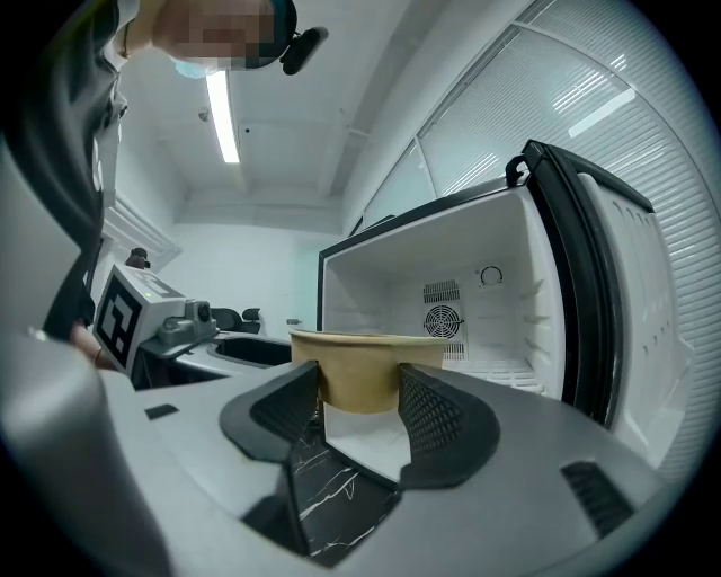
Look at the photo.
- Is the separation between point <402, 277> and the camera under 90 cm? Return JSON.
- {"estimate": true}
- How far apart, point to point, are the round fan grille near <442, 321> and point <402, 277>, in cm? Return JSON.
- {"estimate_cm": 16}
- From where this photo was taken, how far away is the round fan grille near <442, 321>, in cm? Return JSON.
- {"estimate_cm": 37}
- Estimate how far from the lens point <257, 158> is. Report lengths in cm. Return JSON.
- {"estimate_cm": 203}
- How far back from the lens is point <312, 165>, in cm? Return JSON.
- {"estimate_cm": 236}
- How far is point <230, 241> away from point <375, 172>, in cm? Return JSON.
- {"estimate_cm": 234}
- What's the distance to point <375, 172> from the camera position, in cm? Return JSON.
- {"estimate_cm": 172}
- From the camera's viewpoint, is point <230, 241> closer in than point <344, 425>? Return JSON.
- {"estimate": false}
